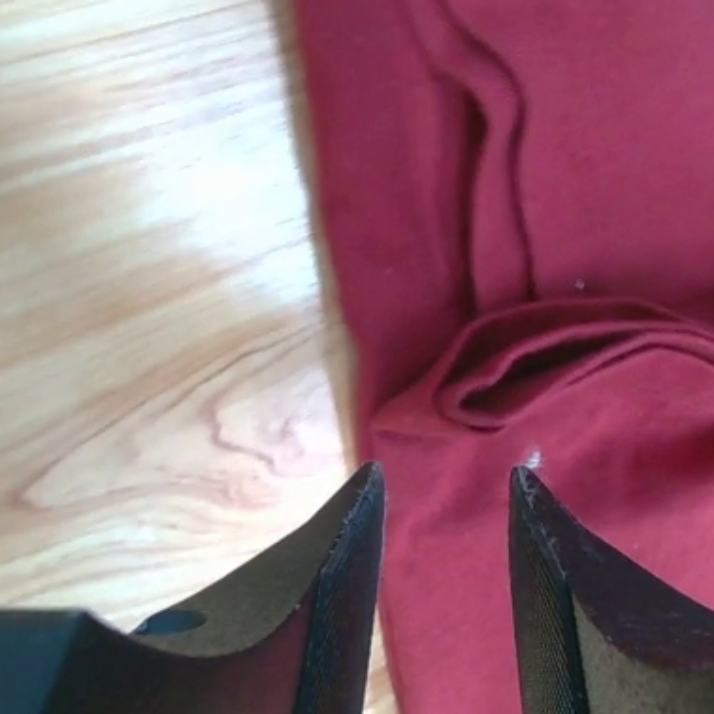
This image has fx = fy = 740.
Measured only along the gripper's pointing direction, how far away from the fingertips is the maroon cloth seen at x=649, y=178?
9 cm
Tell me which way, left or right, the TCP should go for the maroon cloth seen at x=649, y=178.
right
